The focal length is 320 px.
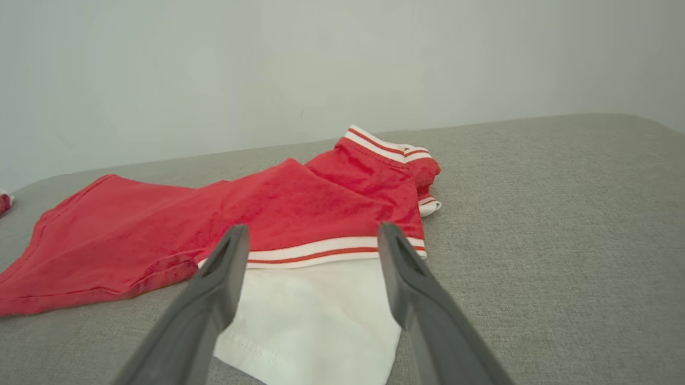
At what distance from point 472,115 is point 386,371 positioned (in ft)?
1.84

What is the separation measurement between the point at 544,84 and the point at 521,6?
13.7 cm

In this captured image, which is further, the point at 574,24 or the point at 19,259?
the point at 574,24

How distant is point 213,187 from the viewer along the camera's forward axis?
0.980 ft

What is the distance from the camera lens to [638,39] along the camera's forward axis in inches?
21.65

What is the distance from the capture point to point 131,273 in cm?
25.0

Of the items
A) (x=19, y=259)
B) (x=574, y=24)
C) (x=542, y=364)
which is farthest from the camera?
(x=574, y=24)

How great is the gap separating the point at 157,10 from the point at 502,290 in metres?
0.70

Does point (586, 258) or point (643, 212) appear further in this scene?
point (643, 212)

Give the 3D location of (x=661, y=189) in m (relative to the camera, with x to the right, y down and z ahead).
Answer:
(0.265, -0.002, 0.272)

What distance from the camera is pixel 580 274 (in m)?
0.21

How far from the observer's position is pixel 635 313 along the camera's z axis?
18.0 centimetres

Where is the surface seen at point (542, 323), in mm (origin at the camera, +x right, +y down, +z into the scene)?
(116, 76, 183)

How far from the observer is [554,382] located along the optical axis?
0.16m

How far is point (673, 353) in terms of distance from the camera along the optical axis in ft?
0.52

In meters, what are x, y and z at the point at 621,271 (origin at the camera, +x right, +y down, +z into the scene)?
(0.179, 0.050, 0.206)

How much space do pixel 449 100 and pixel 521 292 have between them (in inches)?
19.12

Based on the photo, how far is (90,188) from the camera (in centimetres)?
36.6

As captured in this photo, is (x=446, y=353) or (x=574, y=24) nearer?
(x=446, y=353)

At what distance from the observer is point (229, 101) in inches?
25.91

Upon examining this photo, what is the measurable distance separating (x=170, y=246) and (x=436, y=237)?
8.56 inches

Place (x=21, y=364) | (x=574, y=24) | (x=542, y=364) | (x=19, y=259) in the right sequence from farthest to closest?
(x=574, y=24) > (x=19, y=259) > (x=21, y=364) > (x=542, y=364)

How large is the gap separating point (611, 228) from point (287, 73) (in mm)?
548
